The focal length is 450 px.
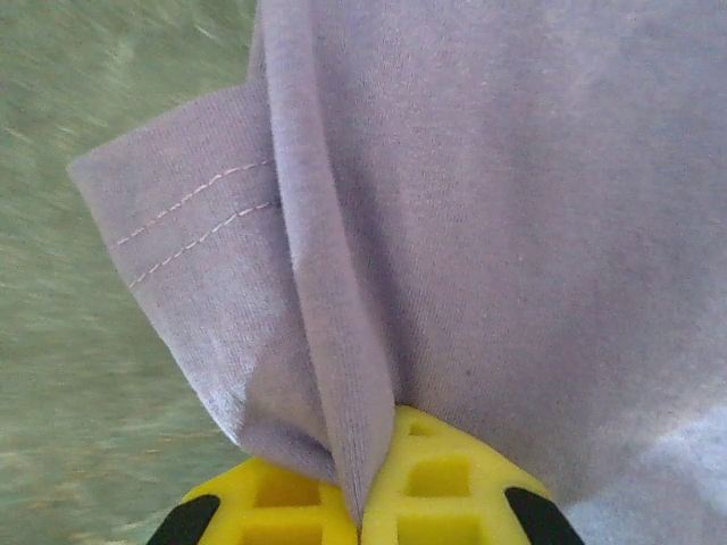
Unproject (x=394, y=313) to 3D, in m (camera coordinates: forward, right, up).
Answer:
(0.093, 0.008, -0.008)

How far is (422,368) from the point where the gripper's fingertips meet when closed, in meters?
0.019

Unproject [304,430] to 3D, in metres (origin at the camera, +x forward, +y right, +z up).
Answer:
(0.078, -0.009, -0.028)

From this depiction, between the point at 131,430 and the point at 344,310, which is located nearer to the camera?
the point at 344,310

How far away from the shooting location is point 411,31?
0.088 meters

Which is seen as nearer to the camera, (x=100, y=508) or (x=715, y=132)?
(x=715, y=132)

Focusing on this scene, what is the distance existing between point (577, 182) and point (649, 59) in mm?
27

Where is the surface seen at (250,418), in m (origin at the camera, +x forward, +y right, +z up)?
(0.081, -0.020, -0.026)

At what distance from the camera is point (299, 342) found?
80 millimetres

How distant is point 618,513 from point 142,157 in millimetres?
127

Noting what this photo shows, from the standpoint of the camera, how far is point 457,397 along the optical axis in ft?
0.310

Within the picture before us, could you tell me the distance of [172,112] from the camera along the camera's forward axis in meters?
0.089

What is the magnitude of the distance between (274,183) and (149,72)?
1.46 inches

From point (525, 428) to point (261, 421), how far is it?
0.056 m

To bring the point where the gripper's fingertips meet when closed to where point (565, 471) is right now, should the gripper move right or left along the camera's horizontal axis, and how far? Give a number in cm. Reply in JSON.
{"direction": "right", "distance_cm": 4.4}

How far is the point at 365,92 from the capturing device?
0.294 feet

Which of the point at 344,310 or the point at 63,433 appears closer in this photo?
the point at 344,310

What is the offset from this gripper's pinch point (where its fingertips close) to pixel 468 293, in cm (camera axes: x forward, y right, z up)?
(0.0, 2.2, 3.1)

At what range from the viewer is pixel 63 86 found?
0.093m

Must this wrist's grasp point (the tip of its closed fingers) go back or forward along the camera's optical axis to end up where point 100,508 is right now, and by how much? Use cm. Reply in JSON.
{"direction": "forward", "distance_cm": 1.9}

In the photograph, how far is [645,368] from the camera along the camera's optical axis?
3.73 inches

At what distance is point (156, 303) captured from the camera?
8.8 centimetres

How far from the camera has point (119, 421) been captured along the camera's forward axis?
0.353 feet

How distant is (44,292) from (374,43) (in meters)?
0.092

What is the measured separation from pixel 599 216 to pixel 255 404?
7.9 cm
